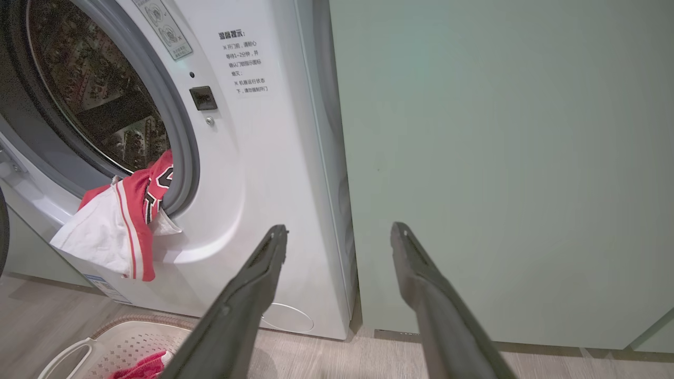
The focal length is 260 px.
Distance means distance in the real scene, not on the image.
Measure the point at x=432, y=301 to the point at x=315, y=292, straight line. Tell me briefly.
Roughly 35.7 centimeters in a straight line.
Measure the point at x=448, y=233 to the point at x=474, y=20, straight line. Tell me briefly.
Roughly 19.8 centimeters in a straight line.
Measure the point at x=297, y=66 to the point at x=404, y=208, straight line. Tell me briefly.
Roughly 16.8 centimeters in a straight line.
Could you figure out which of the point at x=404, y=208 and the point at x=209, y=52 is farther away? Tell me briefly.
My answer is the point at x=404, y=208.
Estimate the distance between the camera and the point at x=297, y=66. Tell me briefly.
That's 20.2 centimeters.
